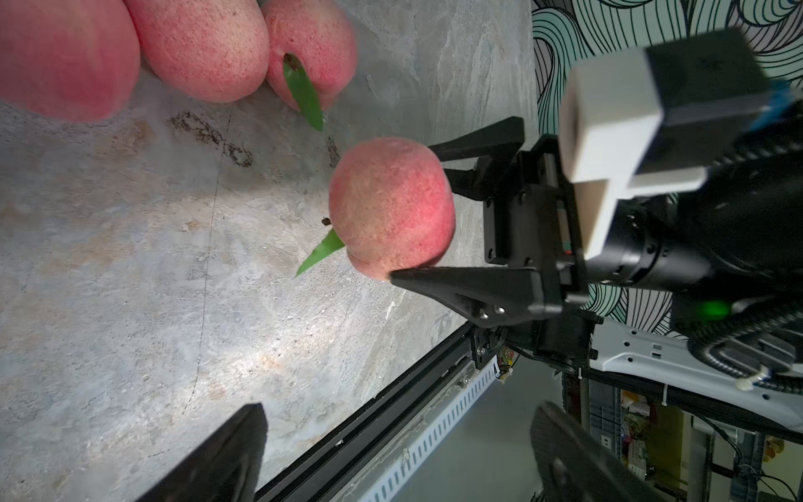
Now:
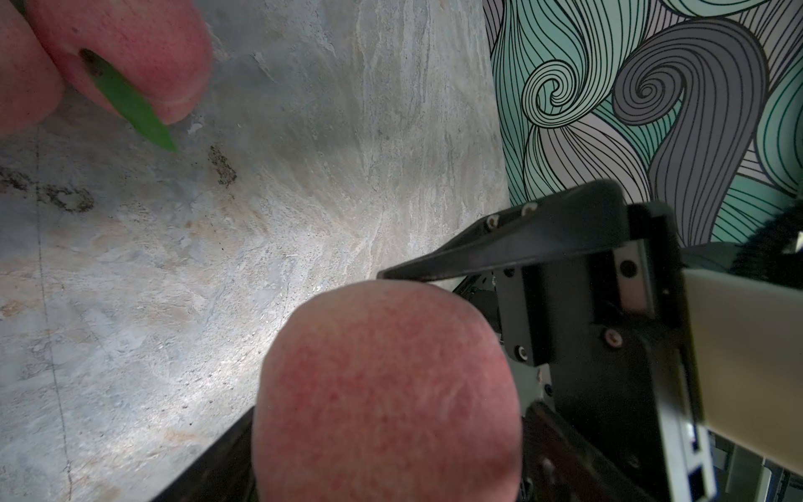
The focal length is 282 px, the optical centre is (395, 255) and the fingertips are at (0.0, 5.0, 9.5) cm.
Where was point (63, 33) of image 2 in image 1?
[282, 41]
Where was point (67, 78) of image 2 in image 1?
[268, 72]
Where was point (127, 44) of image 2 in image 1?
[319, 52]
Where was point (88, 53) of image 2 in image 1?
[289, 56]
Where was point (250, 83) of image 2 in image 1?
[361, 95]
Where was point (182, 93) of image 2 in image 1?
[334, 91]
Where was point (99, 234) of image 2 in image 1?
[251, 185]
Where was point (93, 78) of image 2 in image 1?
[286, 72]
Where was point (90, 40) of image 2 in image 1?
[298, 47]
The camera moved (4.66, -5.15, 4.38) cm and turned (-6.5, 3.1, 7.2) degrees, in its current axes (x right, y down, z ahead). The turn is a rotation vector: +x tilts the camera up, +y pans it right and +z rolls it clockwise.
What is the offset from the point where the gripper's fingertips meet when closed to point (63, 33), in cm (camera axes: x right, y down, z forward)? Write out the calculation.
In image 1: (282, 41)
Lens distortion: small
Corrected for the turn = (282, 41) rotated by (6.5, -3.1, -7.2) degrees = (220, -2)
Parallax in x = 220 - 63 = 157 px
Pixels from centre = 220 - 395 = -175 px
Depth = (focal length × move right - pixels from centre × move ahead) / parallax = (282 × 4.66 - (-175) × 4.38) / 157 = (1314.12 - (-766.5)) / 157 = 2080.62 / 157 = 13.3 cm
Right of the camera ≈ -15.7 cm
Down from the camera ≈ -9.9 cm
Offset = (right, down, depth) - fingertips = (-15.7, -9.9, 13.3) - (0.0, 5.0, 9.5) = (-15.7, -14.9, 3.8) cm
Between the fingers? no
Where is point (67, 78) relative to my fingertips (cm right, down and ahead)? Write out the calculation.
In image 1: (268, 72)
Lens distortion: small
Corrected for the turn = (268, 72) rotated by (6.5, -3.1, -7.2) degrees = (210, 37)
Parallax in x = 210 - 67 = 143 px
Pixels from centre = 210 - 395 = -185 px
Depth = (focal length × move right - pixels from centre × move ahead) / parallax = (282 × 4.66 - (-185) × 4.38) / 143 = (1314.12 - (-810.3)) / 143 = 2124.42 / 143 = 14.9 cm
Right of the camera ≈ -17.4 cm
Down from the camera ≈ -8.9 cm
Offset = (right, down, depth) - fingertips = (-17.4, -8.9, 14.9) - (0.0, 5.0, 9.5) = (-17.4, -13.9, 5.4) cm
Between the fingers? no
